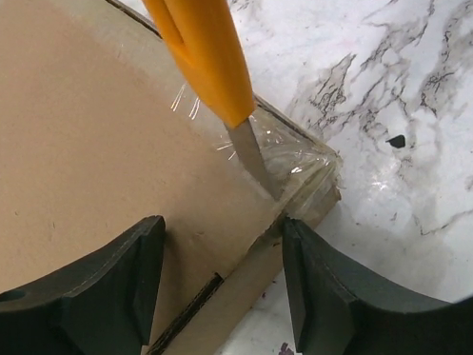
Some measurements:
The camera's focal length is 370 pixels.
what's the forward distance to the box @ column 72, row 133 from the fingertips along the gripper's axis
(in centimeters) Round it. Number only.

5

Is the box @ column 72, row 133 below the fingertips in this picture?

no

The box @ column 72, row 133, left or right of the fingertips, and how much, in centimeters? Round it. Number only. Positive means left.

8

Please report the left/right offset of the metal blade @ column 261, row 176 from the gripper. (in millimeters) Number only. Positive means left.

-15

